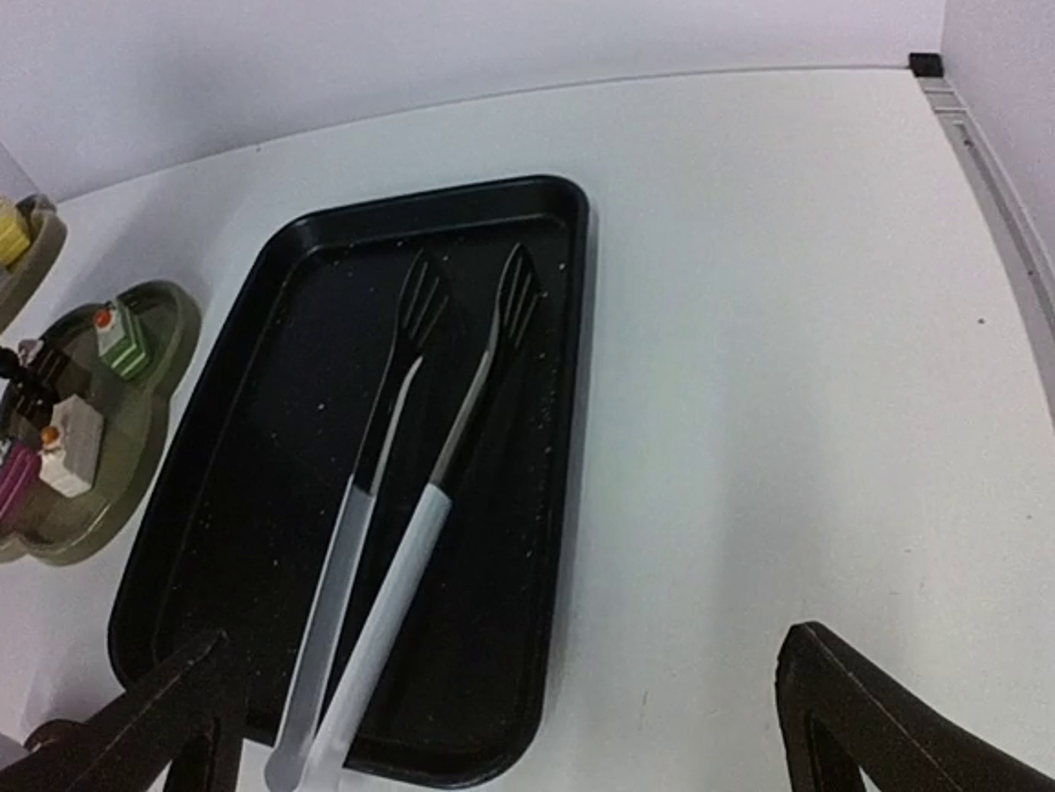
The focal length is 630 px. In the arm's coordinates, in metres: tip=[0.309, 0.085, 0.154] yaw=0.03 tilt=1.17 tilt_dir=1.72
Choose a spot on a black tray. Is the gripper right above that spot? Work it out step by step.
Black tray: at (238, 525)
Where the gripper would land: (622, 738)
Gap right in the picture ~ -0.202 m
Gap up in the picture ~ 0.112 m
Picture right, in the arm's axes = (cos(yaw), sin(yaw)) = (cos(0.03), sin(0.03)) = (1.000, 0.030)
Picture up, in the arm's axes = (-sin(yaw), cos(yaw)) = (-0.030, 1.000)
Move = gap right * picture right + gap up * picture up = -0.202 * (1.000, 0.030) + 0.112 * (-0.030, 1.000) = (-0.205, 0.106) m
New position = tip + move = (0.309, 0.085) + (-0.205, 0.106) = (0.104, 0.191) m
Distance to move = sqrt((-0.205)**2 + 0.106**2) = 0.231 m
Lined up (within 0.02 m)? 0.231 >= 0.02, so no
